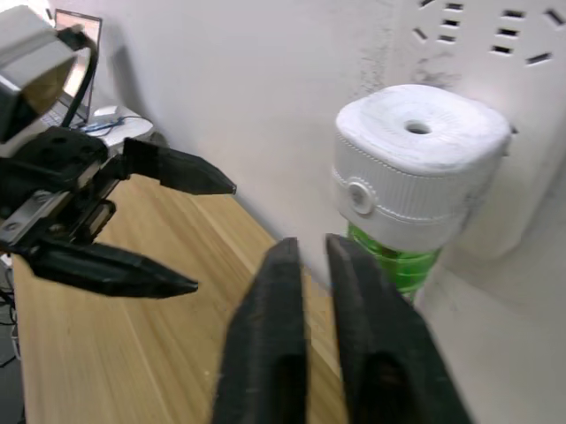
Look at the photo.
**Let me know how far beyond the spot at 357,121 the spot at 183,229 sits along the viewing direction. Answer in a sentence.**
The spot at 183,229 sits 13.5 inches further back.

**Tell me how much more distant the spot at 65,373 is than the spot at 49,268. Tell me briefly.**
About 6.5 inches further away.

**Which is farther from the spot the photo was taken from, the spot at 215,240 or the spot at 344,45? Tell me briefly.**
the spot at 215,240

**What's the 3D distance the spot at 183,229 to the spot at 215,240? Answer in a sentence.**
That's roughly 2.1 inches.

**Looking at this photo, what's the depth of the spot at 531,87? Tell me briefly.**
4.9 inches or so.

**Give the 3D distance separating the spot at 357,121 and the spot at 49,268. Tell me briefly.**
Looks like 5.9 inches.

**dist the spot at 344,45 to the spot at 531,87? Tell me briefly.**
Somewhere around 5.3 inches.

